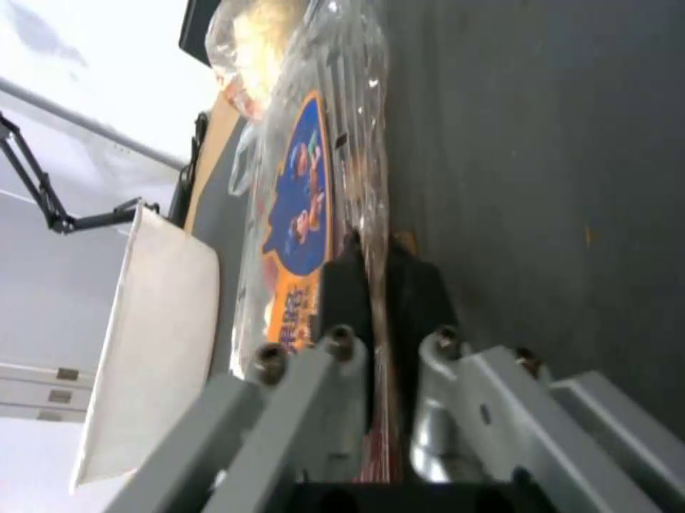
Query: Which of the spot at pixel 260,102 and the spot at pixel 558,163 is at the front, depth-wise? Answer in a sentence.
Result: Of the spot at pixel 260,102 and the spot at pixel 558,163, the camera is closer to the spot at pixel 558,163.
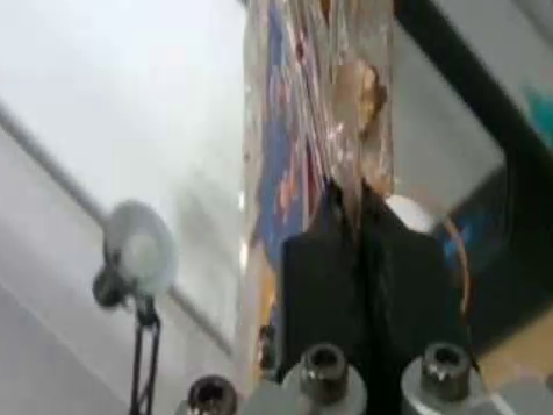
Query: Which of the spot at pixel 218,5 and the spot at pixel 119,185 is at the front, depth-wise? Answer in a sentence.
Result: Of the spot at pixel 218,5 and the spot at pixel 119,185, the camera is closer to the spot at pixel 218,5.
